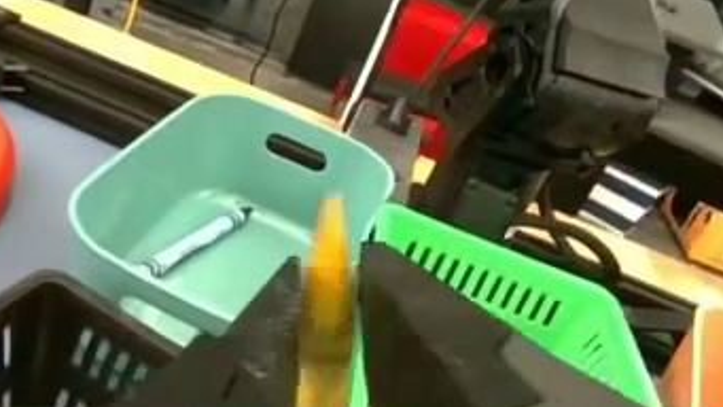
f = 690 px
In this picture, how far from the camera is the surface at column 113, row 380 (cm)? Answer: 20.3 cm
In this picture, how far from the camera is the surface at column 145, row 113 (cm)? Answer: 40.5 cm
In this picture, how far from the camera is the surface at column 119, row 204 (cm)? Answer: 26.9 cm
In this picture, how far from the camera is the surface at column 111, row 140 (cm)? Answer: 38.2 cm
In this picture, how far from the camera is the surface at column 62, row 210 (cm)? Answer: 31.4 cm
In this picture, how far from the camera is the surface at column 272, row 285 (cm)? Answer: 8.5 cm
